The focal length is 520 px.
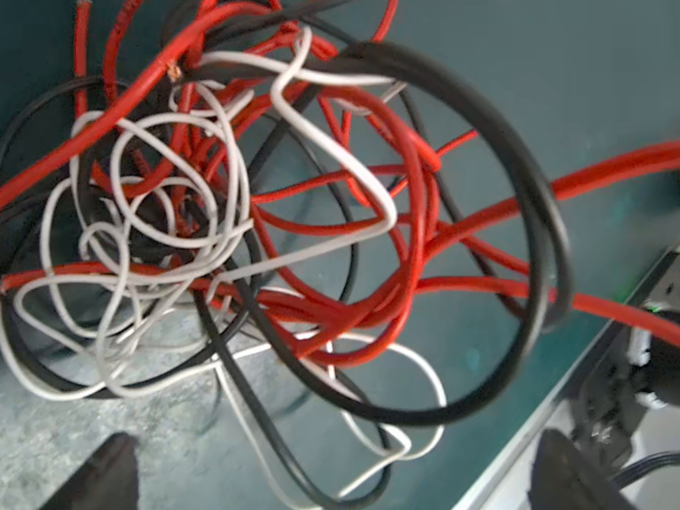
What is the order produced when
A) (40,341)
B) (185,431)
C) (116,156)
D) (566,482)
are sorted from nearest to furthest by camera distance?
(566,482), (116,156), (40,341), (185,431)

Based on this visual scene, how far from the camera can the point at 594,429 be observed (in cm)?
34.8

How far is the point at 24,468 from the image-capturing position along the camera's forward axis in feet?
0.502

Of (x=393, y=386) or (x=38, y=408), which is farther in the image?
(x=393, y=386)

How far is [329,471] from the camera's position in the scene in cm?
22.5

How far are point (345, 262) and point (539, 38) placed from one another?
0.200m

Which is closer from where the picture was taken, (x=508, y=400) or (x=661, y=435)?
(x=508, y=400)

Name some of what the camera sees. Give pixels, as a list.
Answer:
- cables (242, 222)

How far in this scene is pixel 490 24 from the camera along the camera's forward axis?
278 mm

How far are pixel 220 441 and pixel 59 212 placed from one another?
0.093 meters

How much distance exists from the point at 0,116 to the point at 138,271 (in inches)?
2.31

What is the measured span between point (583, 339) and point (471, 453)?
0.124 metres

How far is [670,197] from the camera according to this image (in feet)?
1.467

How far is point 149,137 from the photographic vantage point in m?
0.120

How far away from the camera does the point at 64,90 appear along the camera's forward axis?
0.480 feet

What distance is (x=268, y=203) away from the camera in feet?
0.640

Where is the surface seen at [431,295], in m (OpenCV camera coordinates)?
(0.044, 0.017, 0.259)

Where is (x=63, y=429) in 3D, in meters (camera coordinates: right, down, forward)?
(-0.082, 0.046, 0.159)
